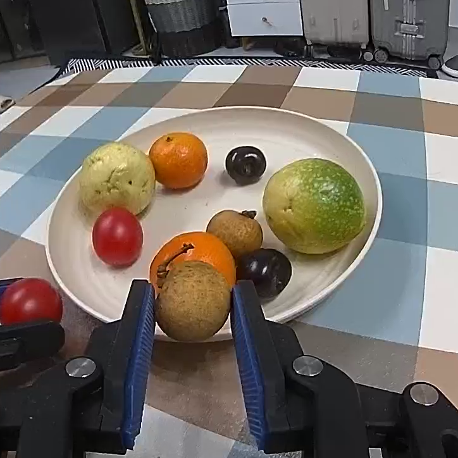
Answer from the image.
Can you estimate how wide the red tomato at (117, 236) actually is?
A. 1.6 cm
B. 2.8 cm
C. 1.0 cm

B. 2.8 cm

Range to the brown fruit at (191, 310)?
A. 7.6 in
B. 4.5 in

B. 4.5 in

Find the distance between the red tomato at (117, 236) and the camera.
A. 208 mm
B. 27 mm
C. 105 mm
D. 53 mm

A. 208 mm

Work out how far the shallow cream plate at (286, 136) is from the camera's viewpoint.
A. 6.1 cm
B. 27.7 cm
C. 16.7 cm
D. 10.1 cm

B. 27.7 cm

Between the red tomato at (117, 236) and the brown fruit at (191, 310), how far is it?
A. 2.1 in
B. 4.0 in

B. 4.0 in

